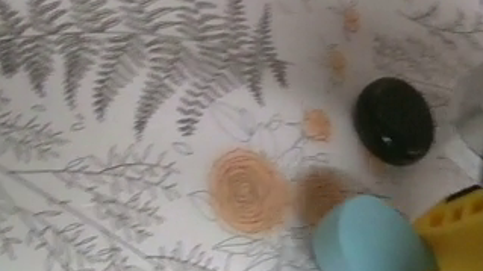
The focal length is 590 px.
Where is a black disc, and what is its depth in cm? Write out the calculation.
Position in the image: (395, 118)
Edges: (371, 82), (416, 161)
Span in the image = sqrt((416 - 371)^2 + (161 - 82)^2) = 91 px
True span: about 4.8 cm
Distance from the camera = focal length * true span / span in the image = 590 * 4.8 / 91 = 31.1 cm
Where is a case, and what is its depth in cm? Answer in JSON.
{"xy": [370, 252], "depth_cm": 24.5}
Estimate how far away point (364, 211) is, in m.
0.252
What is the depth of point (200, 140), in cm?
27.0
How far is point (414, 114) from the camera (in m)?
0.321
